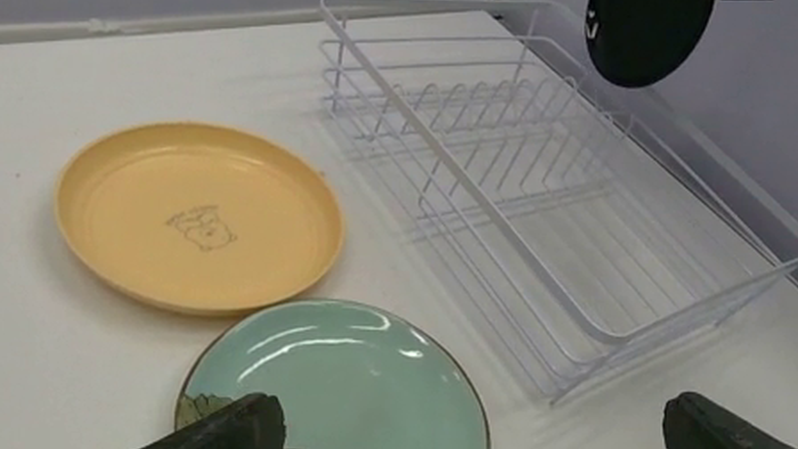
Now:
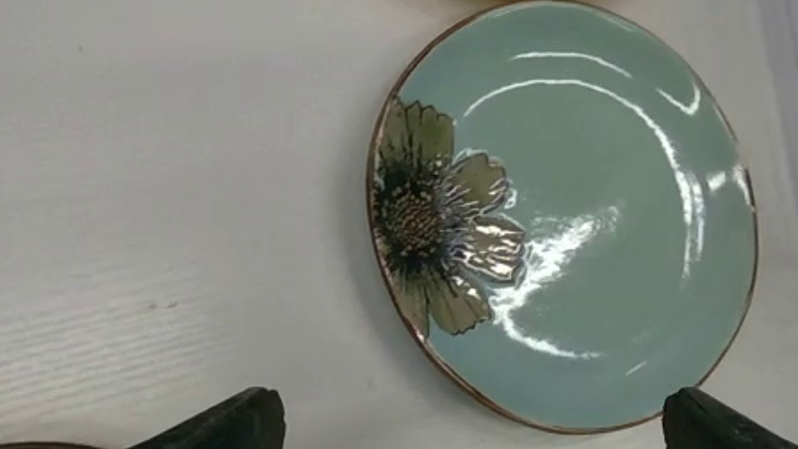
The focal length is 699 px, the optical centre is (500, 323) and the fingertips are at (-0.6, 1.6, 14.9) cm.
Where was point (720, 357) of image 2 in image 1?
out of view
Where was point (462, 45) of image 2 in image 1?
[221, 351]
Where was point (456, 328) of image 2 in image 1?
out of view
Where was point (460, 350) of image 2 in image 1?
out of view
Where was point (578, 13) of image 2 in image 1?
[296, 307]
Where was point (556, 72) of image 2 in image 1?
[291, 342]
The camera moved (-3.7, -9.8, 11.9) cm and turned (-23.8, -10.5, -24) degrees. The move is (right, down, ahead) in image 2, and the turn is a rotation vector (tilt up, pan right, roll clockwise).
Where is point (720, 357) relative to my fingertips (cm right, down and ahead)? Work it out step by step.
Same point in image 1: out of view, so can't triangulate
Depth by eye: about 34.2 cm
Right of the camera = (x - centre x) * depth / focal length = (720 - 500) * 34.2 / 699 = 10.8 cm
Down from the camera = (y - centre y) * depth / focal length = (357 - 323) * 34.2 / 699 = 1.7 cm
From the fingertips = (right, down, depth) - fingertips = (10.8, 1.7, 34.2) - (-0.6, 1.6, 14.9) = (11.4, 0.1, 19.3) cm
Between the fingers? no
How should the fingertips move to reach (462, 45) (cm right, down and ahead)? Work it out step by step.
Same point in image 1: (221, 351)
Lens distortion: small
Without the rotation = (221, 351) rotated by (23.8, 10.5, 24) degrees = (414, -37)
Disparity in y = -37 - 45 = -82 px
Pixels from centre = -37 - 323 = -360 px
Depth = (focal length * move down - pixels from centre * move ahead) / disparity = (699 * (-9.8) - (-360) * 11.9) / (-82) = (-6850.2 - (-4284)) / (-82) = -2566.2 / (-82) = 31.3 cm
Right of the camera = (x - centre x) * depth / focal length = (462 - 500) * 31.3 / 699 = -1.7 cm
Down from the camera = (y - centre y) * depth / focal length = (45 - 323) * 31.3 / 699 = -12.4 cm
From the fingertips = (right, down, depth) - fingertips = (-1.7, -12.4, 31.3) - (-0.6, 1.6, 14.9) = (-1.1, -14.0, 16.4) cm
Between the fingers? no
